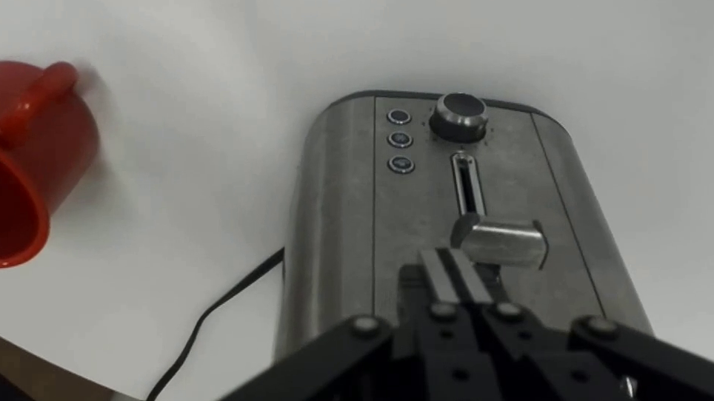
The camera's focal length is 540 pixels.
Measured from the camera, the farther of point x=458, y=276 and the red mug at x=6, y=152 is the red mug at x=6, y=152.
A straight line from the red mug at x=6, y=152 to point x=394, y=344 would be 0.221 m long.
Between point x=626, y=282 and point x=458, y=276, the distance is 0.094 m.
